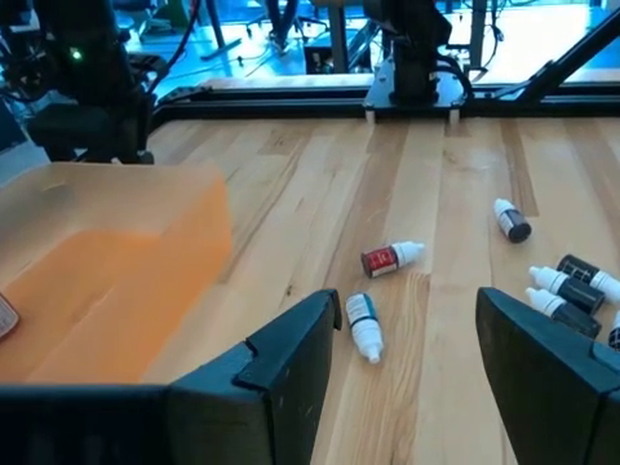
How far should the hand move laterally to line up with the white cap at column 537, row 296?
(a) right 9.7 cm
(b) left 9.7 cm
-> a
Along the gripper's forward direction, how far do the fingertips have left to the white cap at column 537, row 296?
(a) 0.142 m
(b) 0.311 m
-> a
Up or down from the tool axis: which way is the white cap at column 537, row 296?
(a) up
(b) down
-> b
